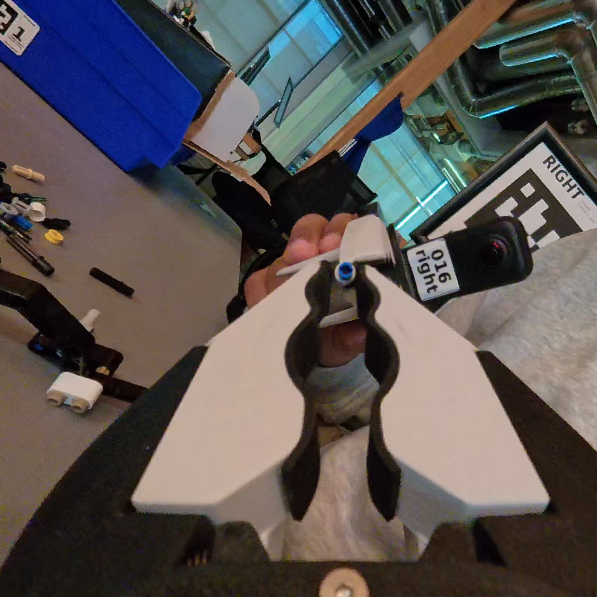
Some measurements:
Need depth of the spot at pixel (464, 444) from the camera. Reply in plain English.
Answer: The spot at pixel (464, 444) appears at a camera distance of 0.070 metres.
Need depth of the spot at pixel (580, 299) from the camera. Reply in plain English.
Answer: The spot at pixel (580, 299) appears at a camera distance of 0.286 metres.
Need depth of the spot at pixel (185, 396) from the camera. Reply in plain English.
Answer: The spot at pixel (185, 396) appears at a camera distance of 0.086 metres.
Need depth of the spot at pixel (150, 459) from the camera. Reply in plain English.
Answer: The spot at pixel (150, 459) appears at a camera distance of 0.073 metres.
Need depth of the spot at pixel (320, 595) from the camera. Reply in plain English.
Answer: The spot at pixel (320, 595) appears at a camera distance of 0.049 metres.
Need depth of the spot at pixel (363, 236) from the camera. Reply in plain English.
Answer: The spot at pixel (363, 236) appears at a camera distance of 0.174 metres.
